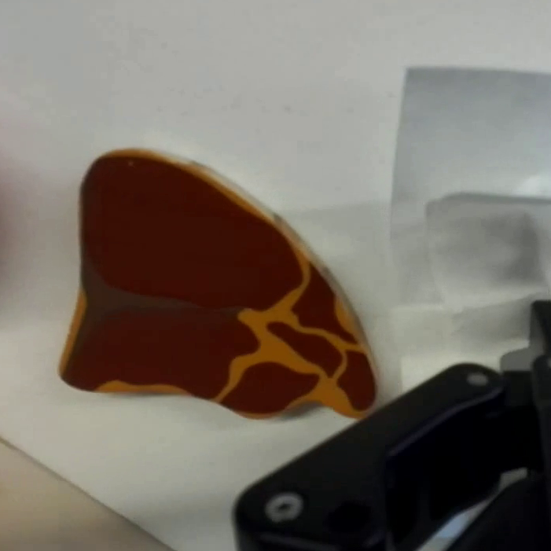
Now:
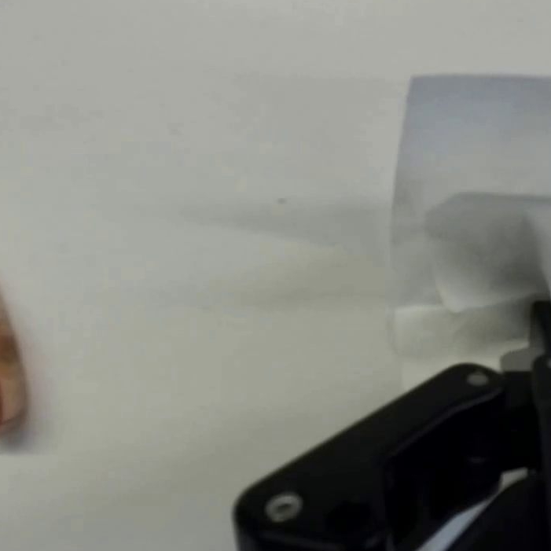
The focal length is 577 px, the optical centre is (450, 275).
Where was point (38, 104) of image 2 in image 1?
[331, 101]
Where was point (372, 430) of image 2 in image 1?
on the gripper
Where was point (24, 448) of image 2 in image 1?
hidden
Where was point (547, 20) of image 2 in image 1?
out of view
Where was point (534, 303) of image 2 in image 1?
moved
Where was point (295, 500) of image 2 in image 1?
on the gripper
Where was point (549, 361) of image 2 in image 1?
on the gripper
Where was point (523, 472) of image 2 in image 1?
on the gripper
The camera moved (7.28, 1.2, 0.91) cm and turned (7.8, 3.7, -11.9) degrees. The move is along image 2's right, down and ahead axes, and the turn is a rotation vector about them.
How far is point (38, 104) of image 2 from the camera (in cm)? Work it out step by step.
In image 1: (331, 101)
Lens distortion: small
Without the rotation = (331, 101) rotated by (-7.8, -3.7, 11.9) degrees = (326, 158)
Parallax in x = 326 - 38 = 288 px
Pixels from centre = 326 - 450 = -124 px
Depth = (focal length · move right - pixels from centre · move ahead) / parallax = (577 · 7.28 - (-124) · 0.91) / 288 = (4200.56 - (-112.84)) / 288 = 4313.4 / 288 = 15.0 cm
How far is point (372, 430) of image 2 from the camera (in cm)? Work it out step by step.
In image 1: it moves with the camera, so can't triangulate
Depth by eye ≈ 10.3 cm
